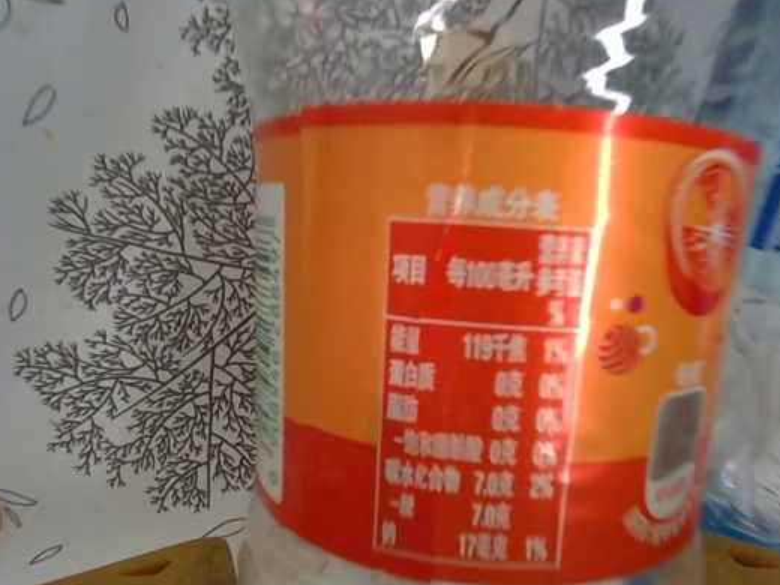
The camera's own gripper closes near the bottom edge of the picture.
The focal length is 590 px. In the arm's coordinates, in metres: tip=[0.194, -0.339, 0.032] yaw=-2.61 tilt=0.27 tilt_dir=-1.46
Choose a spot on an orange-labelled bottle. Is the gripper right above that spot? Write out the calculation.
Orange-labelled bottle: pixel (473, 345)
Spot straight below the gripper: (435, 502)
Offset right in the image ~ -0.001 m
Offset up in the image ~ 0.042 m
Image right, in the arm's axes = (cos(yaw), sin(yaw)) = (cos(-2.61), sin(-2.61)) = (-0.862, -0.507)
Image up, in the arm's axes = (-sin(yaw), cos(yaw)) = (0.507, -0.862)
Move = offset right * image right + offset up * image up = -0.001 * (-0.862, -0.507) + 0.042 * (0.507, -0.862) = (0.022, -0.036) m
Target = tip + move = (0.194, -0.339) + (0.022, -0.036) = (0.216, -0.375) m
Length of the move = sqrt(0.022**2 + (-0.036)**2) = 0.042 m
Lined up (within 0.02 m)? 0.042 >= 0.02, so no
